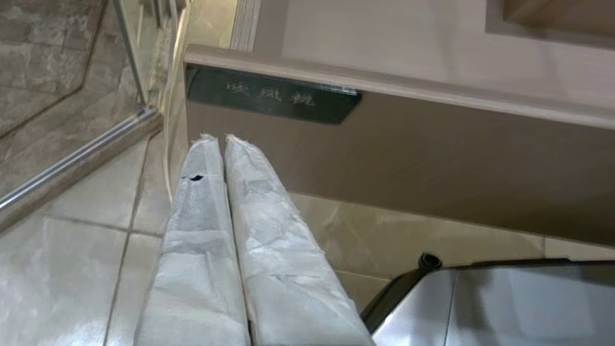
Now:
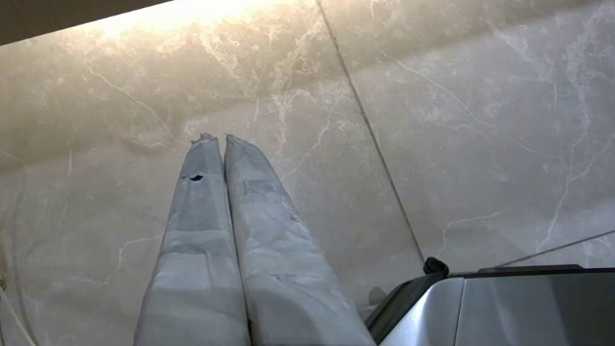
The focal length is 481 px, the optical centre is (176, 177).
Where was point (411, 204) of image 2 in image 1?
hidden
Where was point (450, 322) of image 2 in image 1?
[446, 309]
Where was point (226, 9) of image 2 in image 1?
out of view
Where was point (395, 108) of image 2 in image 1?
hidden
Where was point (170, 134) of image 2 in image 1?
hidden
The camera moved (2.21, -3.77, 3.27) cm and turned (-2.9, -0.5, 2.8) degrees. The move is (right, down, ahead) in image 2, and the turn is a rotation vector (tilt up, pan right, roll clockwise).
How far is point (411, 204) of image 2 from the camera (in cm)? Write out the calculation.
Same point in image 1: hidden, so can't triangulate
Estimated depth ≈ 68.0 cm
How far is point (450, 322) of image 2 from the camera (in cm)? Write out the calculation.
Same point in image 1: (446, 309)
Lens distortion: small
Corrected for the turn = (446, 309) rotated by (2.9, 0.5, -2.8) degrees = (454, 270)
Shift in y = 270 - 322 = -52 px
Pixels from centre = 270 - 177 = 93 px
Depth = (focal length × move down - pixels from centre × move ahead) / shift = (481 × (-3.77) - 93 × 3.27) / (-52) = (-1813.37 - 304.11) / (-52) = -2117.48 / (-52) = 40.7 cm
